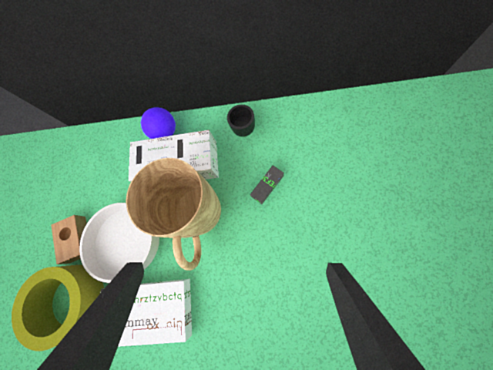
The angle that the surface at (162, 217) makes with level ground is 85 deg.
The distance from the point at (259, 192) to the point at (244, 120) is 13.8 centimeters.
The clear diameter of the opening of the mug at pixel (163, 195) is 9.1 centimeters.
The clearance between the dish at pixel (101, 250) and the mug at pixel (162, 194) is 2.7 centimeters.
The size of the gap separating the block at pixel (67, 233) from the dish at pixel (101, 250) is 0.5 centimeters.
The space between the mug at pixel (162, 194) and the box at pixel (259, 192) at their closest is 4.9 centimeters.
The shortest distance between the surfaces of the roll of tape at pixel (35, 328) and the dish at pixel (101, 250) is 0.8 centimeters.
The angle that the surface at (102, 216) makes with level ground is 84 deg.
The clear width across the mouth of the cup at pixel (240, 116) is 3.8 centimeters.
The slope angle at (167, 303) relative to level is 0 deg.
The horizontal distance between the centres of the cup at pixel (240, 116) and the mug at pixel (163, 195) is 16.8 centimeters.
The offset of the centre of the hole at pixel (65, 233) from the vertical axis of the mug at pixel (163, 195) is 22.0 centimeters.
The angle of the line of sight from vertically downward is 17 deg.
